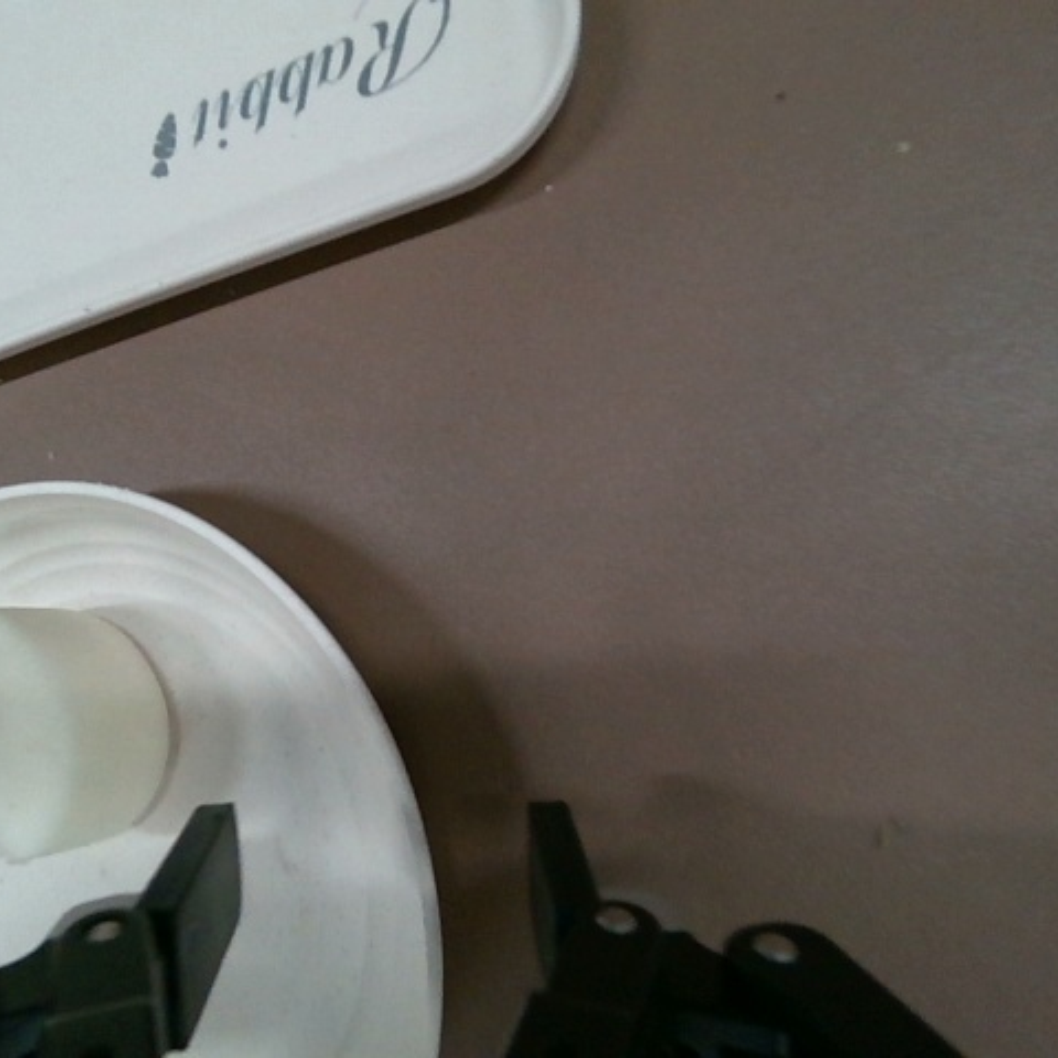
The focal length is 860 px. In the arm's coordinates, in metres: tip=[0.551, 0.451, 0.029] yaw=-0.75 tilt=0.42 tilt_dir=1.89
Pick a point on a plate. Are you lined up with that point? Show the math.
Plate: pixel (322, 730)
Where the gripper would land: (402, 829)
Error right in the image ≈ -0.021 m
Error up in the image ≈ 0.018 m
Image right, in the arm's axes = (cos(yaw), sin(yaw)) = (cos(-0.75), sin(-0.75)) = (0.732, -0.682)
Image up, in the arm's axes = (-sin(yaw), cos(yaw)) = (0.682, 0.732)
Move = error right × image right + error up × image up = -0.021 × (0.732, -0.682) + 0.018 × (0.682, 0.732) = (-0.003, 0.027) m
Goal = tip + move = (0.551, 0.451) + (-0.003, 0.027) = (0.548, 0.478) m
Distance to move = √((-0.003)² + 0.027²) = 0.027 m
Lined up (within 0.02 m)? 0.027 ≥ 0.02, so no
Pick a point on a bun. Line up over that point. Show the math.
Bun: pixel (36, 715)
Where the gripper would land: (402, 829)
Error right in the image ≈ -0.068 m
Error up in the image ≈ 0.024 m
Image right, in the arm's axes = (cos(yaw), sin(yaw)) = (cos(-0.75), sin(-0.75)) = (0.732, -0.682)
Image up, in the arm's axes = (-sin(yaw), cos(yaw)) = (0.682, 0.732)
Move = error right × image right + error up × image up = -0.068 × (0.732, -0.682) + 0.024 × (0.682, 0.732) = (-0.033, 0.064) m
Goal = tip + move = (0.551, 0.451) + (-0.033, 0.064) = (0.518, 0.515) m
Distance to move = √((-0.033)² + 0.064²) = 0.072 m
Lined up already (within 0.02 m)? 0.072 ≥ 0.02, so no
